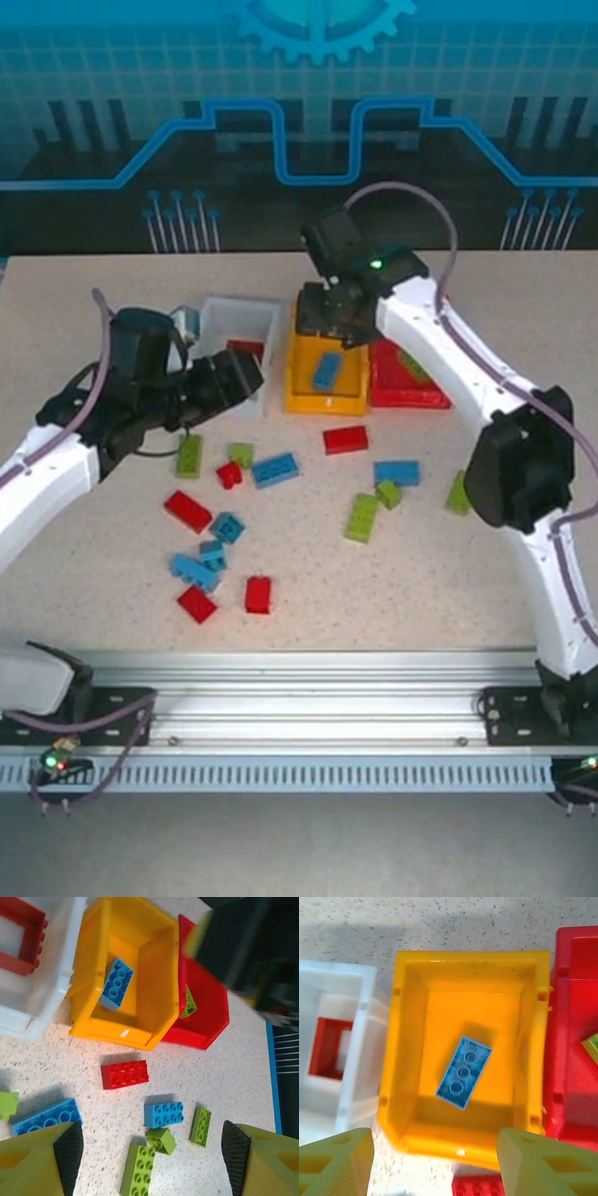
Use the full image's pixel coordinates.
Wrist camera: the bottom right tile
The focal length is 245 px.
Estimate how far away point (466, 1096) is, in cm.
23.2
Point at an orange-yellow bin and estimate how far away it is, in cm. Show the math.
Location: (402, 1084)
Endpoints: (459, 1162), (467, 952)
Size in pixels = √((467 − 459)² + (1162 − 952)²) = 210 px
Actual size ≈ 18.0 cm
Distance from the camera = focal length × actual size / size in pixels = 245 × 18.0 / 210 = 21.0 cm
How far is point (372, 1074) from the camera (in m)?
0.240
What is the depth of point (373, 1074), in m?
0.240
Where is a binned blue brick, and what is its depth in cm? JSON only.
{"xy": [465, 1072], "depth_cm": 23.5}
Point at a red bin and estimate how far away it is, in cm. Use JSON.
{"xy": [580, 1102], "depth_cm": 23.1}
